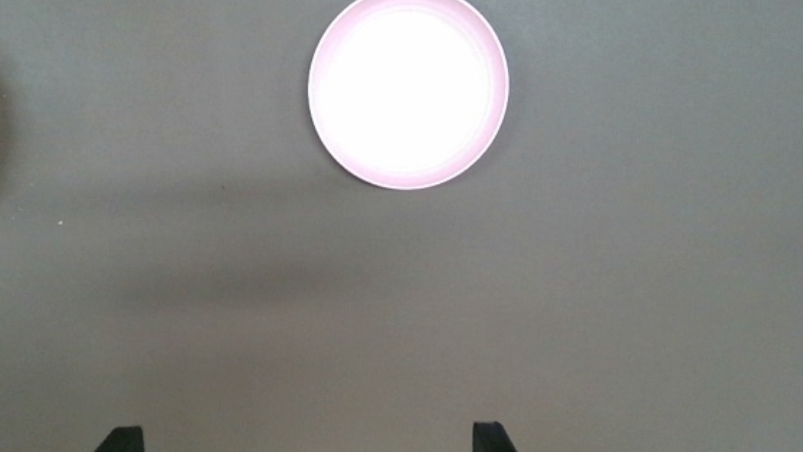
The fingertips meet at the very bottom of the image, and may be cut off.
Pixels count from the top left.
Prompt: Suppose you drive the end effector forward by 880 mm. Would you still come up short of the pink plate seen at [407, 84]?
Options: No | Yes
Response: No

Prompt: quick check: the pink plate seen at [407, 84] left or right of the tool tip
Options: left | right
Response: right

